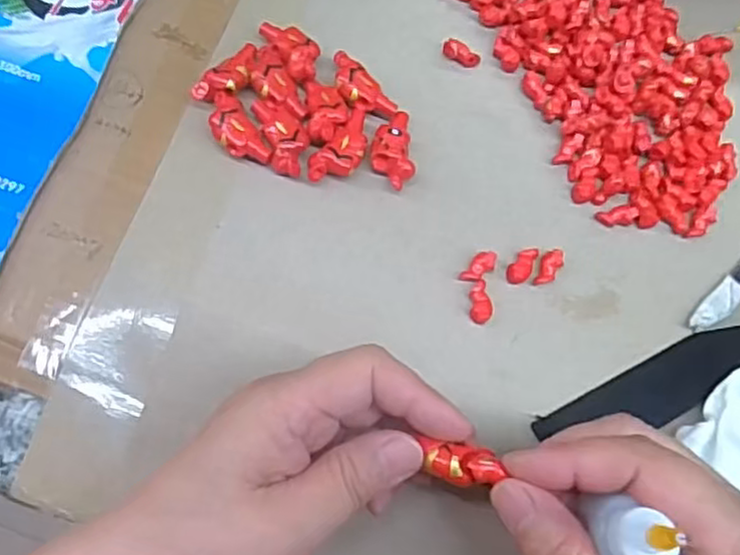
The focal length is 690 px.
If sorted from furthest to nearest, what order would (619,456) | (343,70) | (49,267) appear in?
(343,70) → (49,267) → (619,456)

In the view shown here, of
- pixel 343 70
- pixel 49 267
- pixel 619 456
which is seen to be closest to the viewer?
pixel 619 456

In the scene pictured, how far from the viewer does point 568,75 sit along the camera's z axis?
32.9cm

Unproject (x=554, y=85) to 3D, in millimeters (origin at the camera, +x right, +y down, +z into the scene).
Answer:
(87, -91, 332)

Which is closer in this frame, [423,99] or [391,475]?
[391,475]

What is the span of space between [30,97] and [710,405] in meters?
0.32

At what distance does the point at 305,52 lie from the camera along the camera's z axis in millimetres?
312

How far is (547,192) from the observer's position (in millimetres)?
320

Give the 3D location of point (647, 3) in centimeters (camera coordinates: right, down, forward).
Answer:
(13.8, -13.7, 35.0)

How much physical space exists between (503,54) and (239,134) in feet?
0.44

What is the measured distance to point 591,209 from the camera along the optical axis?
0.32 metres

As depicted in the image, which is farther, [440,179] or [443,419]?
[440,179]

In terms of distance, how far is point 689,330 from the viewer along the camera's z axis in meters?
0.30

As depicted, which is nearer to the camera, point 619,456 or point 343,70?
point 619,456

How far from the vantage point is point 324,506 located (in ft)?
0.71

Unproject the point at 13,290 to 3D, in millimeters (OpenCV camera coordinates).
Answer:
(-149, 5, 280)

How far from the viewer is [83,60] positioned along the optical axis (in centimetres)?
30.9

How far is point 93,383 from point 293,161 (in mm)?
124

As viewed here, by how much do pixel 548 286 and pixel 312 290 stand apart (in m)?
0.10

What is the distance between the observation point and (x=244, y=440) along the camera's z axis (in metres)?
0.21

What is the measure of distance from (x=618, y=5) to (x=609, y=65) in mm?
40

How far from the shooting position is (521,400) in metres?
0.29

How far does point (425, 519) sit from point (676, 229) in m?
0.17
